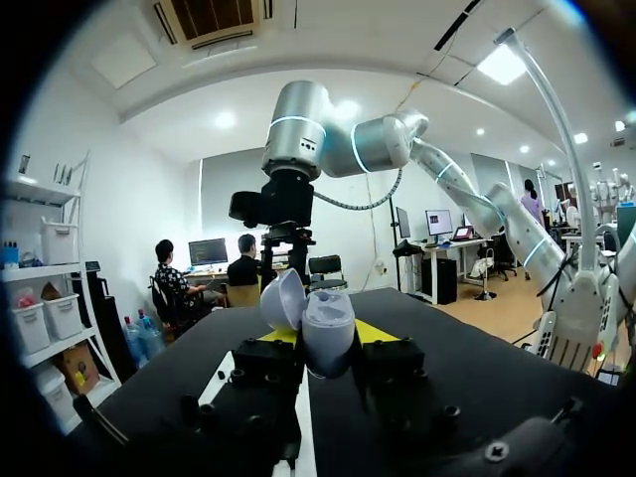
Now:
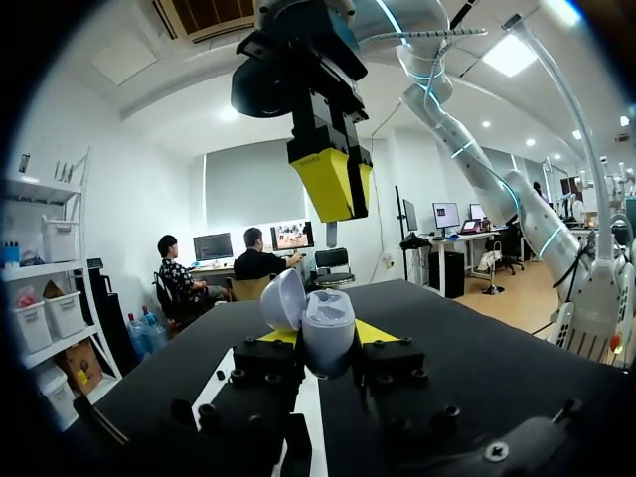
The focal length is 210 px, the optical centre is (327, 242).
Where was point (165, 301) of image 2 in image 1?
[161, 305]
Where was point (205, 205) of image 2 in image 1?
[200, 210]
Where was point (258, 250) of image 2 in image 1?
[252, 257]
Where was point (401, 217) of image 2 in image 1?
[394, 224]
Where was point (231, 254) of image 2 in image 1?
[225, 260]
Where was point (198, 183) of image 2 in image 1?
[194, 188]
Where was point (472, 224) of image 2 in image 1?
[465, 231]
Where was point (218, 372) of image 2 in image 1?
[218, 372]
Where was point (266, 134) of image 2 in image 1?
[261, 141]
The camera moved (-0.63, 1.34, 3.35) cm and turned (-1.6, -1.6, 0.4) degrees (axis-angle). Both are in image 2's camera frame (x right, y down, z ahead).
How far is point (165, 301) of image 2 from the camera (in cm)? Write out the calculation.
In image 1: (161, 305)
Lens distortion: too large to triangulate
Depth ≈ 152.5 cm
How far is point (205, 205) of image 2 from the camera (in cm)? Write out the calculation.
In image 1: (200, 210)
Lens distortion: too large to triangulate
Depth ≈ 279.4 cm
